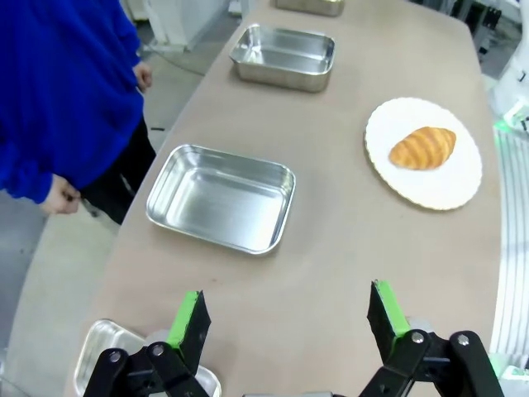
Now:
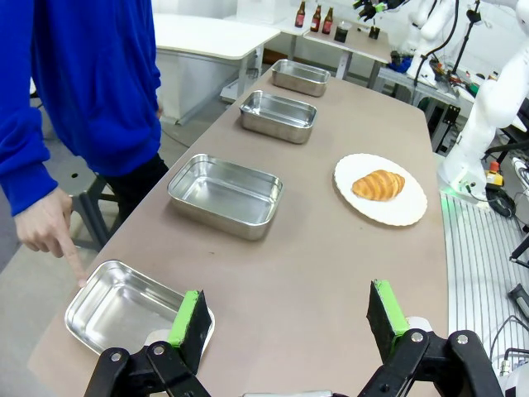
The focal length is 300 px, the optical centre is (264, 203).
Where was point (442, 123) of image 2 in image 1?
[482, 27]
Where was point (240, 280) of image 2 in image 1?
[250, 314]
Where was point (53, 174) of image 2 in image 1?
hidden
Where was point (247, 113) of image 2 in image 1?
[241, 63]
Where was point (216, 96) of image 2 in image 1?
[224, 11]
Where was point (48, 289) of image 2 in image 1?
[82, 261]
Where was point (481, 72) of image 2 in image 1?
out of view
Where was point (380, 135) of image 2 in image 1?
[420, 64]
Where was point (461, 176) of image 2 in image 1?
[516, 109]
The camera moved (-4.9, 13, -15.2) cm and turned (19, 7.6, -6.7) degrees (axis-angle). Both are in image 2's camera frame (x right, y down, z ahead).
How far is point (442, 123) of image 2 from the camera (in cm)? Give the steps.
Same point in image 1: (482, 27)
Lens distortion: too large to triangulate
Depth ≈ 188.7 cm
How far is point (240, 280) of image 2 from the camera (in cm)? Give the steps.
Same point in image 1: (250, 314)
Lens distortion: small
Corrected for the turn = (250, 314) rotated by (-19, -7.6, 6.7) degrees = (179, 447)
Parallax in y = 447 − 280 = 167 px
Pixels from centre = 447 − 203 = 244 px
Depth = (focal length × move down − pixels from centre × move ahead) ÷ parallax = (300 × 13 − 244 × (-15.2)) ÷ 167 = (3900 − (-3708.8)) ÷ 167 = 7608.8 ÷ 167 = 45.6 cm
